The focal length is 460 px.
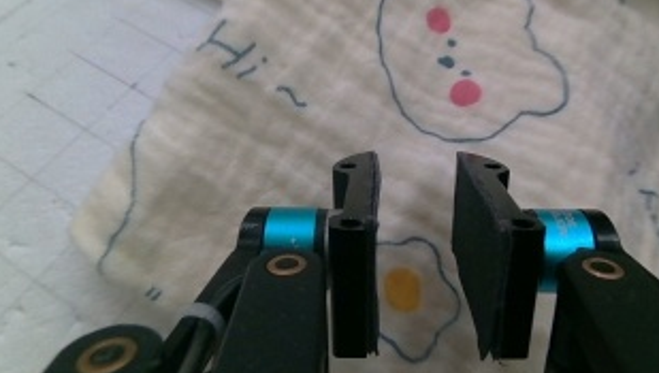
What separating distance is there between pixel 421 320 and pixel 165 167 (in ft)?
0.24

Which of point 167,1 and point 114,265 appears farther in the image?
point 167,1

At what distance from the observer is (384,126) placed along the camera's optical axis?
0.13 meters

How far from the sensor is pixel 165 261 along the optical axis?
4.19 inches

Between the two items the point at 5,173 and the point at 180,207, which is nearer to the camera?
the point at 180,207

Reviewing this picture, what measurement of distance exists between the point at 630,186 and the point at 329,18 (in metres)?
0.11

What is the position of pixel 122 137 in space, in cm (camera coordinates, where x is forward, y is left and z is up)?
(14.5, 6.2, 1.5)

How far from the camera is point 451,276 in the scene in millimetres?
125

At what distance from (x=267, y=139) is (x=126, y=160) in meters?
0.04

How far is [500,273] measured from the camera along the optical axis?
0.07 metres

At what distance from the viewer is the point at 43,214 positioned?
0.13m

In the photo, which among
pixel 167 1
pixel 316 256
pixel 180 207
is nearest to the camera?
pixel 316 256

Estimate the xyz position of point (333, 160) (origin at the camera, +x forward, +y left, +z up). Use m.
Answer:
(0.121, -0.001, 0.007)

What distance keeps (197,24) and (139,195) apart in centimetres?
8.3

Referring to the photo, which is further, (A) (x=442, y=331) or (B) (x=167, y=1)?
(B) (x=167, y=1)

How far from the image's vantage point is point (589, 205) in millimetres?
123

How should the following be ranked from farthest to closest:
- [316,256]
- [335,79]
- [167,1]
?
[167,1] > [335,79] > [316,256]

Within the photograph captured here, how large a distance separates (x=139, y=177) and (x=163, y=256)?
0.065ft

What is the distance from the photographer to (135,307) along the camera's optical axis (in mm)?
110

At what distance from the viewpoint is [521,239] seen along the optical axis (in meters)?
0.07

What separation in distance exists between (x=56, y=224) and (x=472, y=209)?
4.36 inches

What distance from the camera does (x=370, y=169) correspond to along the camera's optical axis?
92 mm

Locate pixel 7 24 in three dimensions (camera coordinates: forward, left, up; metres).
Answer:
(0.165, 0.109, 0.055)
